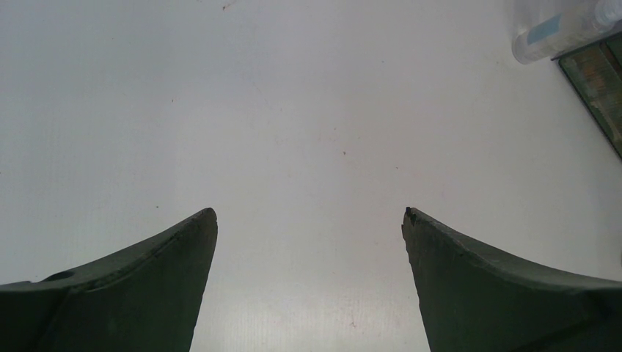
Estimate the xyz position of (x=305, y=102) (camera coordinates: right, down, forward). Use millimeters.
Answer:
(-7, -81, 342)

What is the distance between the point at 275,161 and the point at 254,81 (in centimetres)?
8.7

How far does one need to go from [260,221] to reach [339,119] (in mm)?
140

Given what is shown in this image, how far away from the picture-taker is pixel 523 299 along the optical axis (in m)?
0.06

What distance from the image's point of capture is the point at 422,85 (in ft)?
1.24

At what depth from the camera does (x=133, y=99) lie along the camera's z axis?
302 millimetres

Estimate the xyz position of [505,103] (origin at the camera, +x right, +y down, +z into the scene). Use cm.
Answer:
(25.0, -9.6, 40.6)

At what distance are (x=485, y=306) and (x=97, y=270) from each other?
3.84 inches

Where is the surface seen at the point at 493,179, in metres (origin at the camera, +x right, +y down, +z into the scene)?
(0.231, 0.003, 0.399)

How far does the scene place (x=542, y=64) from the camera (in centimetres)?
42.2

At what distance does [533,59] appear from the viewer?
40.6cm

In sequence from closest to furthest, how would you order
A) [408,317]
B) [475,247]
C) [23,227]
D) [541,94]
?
[475,247]
[23,227]
[408,317]
[541,94]

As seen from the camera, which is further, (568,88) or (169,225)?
(568,88)

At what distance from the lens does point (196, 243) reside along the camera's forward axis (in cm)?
12.2

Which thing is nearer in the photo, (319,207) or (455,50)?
(319,207)

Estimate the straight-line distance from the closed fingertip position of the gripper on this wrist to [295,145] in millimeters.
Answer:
197

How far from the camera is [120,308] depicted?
7.4 cm

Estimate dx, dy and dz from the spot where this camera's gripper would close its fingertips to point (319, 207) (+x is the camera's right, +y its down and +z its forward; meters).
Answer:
(0.009, 0.016, 0.195)

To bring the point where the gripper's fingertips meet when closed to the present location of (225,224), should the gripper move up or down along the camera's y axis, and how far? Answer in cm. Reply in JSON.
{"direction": "down", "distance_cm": 3.1}

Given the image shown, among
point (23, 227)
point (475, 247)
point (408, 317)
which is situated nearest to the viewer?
point (475, 247)

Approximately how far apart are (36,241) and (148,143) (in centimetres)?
12.9

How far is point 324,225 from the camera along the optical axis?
1.132ft

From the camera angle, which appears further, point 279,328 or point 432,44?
point 432,44

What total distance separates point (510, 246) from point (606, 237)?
0.17 meters

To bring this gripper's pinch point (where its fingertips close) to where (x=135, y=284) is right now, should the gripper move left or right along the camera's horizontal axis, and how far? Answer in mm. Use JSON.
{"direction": "left", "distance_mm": 44}

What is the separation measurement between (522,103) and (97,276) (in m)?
0.49

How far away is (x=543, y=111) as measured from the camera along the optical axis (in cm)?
42.1
